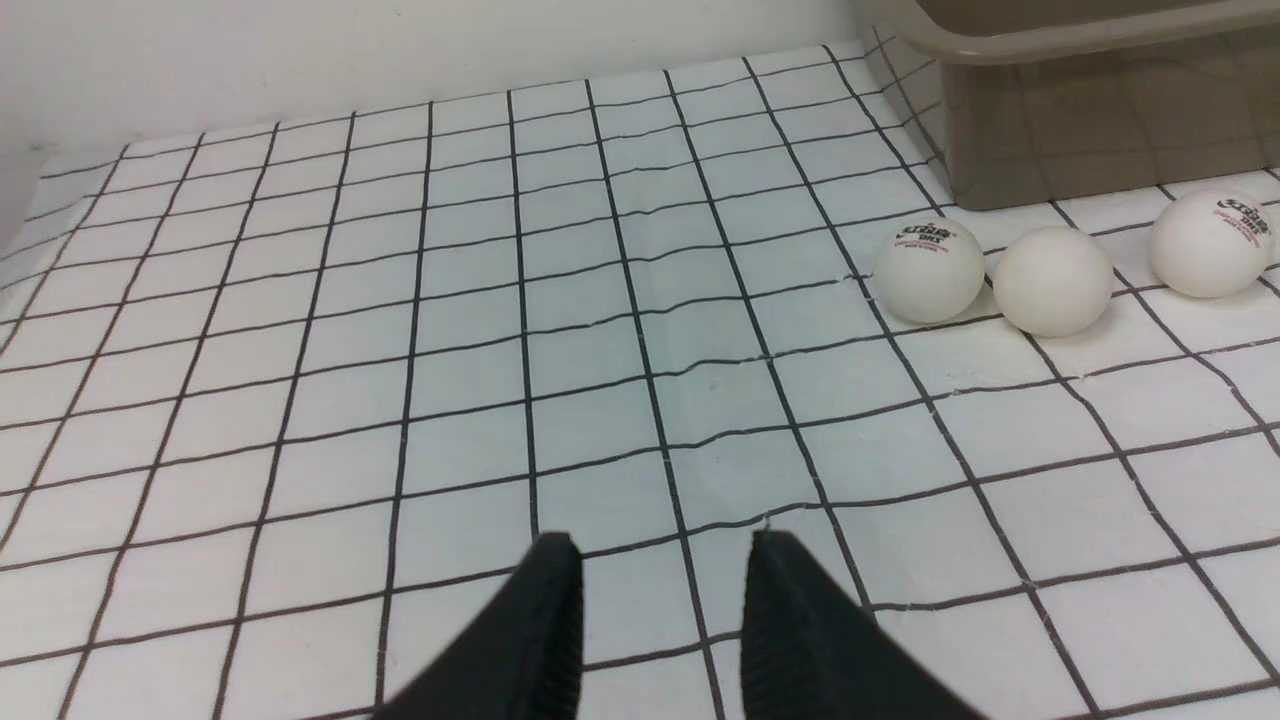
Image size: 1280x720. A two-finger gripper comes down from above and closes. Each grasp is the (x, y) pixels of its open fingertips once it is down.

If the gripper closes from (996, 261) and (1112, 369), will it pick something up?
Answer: Yes

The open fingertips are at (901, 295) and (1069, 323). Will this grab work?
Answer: No

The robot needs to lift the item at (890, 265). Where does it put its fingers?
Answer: [[975, 341], [991, 270]]

